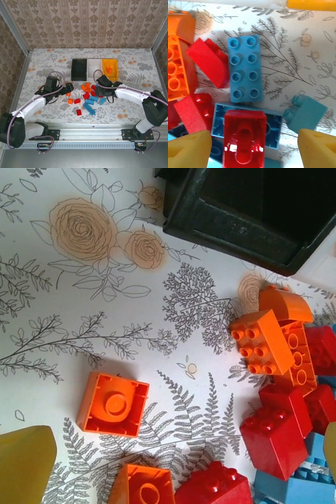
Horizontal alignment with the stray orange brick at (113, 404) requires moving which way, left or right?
Left
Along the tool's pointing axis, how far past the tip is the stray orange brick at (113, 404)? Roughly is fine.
5 centimetres
